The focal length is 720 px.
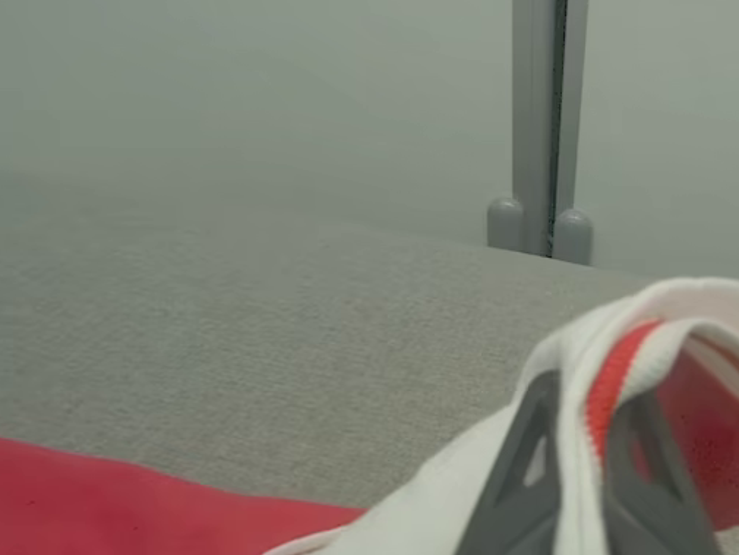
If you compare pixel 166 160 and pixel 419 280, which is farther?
pixel 166 160

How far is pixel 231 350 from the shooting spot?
1.110 ft

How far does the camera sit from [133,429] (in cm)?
30.0

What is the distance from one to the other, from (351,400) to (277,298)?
9.1 cm

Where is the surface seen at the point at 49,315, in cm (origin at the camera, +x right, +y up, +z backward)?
(-14.2, -1.8, -37.8)

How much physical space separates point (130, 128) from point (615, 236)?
22.38 inches

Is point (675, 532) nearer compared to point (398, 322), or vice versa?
point (675, 532)

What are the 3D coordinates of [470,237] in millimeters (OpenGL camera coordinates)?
(106, 44, -792)

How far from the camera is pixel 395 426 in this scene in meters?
0.285

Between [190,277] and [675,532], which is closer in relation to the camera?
[675,532]

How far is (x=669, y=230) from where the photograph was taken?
0.672 meters

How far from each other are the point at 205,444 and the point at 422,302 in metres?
0.124

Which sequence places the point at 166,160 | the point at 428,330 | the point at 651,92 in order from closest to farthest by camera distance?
the point at 428,330 < the point at 651,92 < the point at 166,160

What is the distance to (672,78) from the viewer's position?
601 mm

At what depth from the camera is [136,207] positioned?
0.494m

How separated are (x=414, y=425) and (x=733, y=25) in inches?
18.57

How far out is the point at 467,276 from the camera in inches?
15.37

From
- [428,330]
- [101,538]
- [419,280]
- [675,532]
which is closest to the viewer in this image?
[675,532]

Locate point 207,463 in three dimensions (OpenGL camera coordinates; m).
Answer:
(-0.057, -0.067, -0.279)

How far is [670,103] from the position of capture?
61.1cm

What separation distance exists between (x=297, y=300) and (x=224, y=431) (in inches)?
3.67

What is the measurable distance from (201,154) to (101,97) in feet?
0.415

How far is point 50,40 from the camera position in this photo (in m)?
0.918
